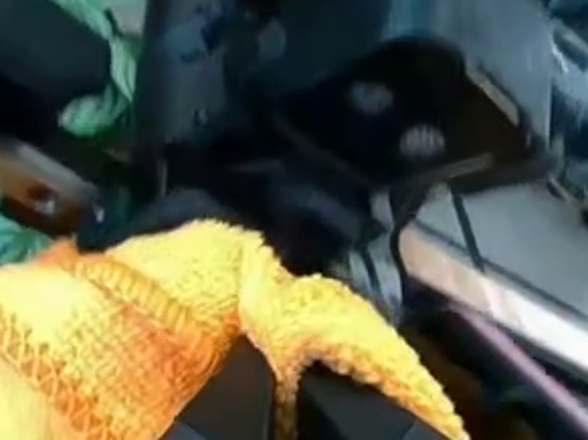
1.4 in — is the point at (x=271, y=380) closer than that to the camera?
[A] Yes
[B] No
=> [B]
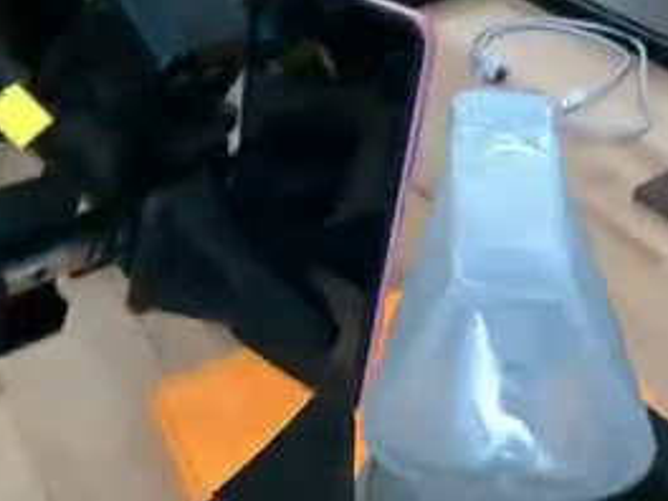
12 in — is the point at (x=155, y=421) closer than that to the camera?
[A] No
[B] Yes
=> [A]
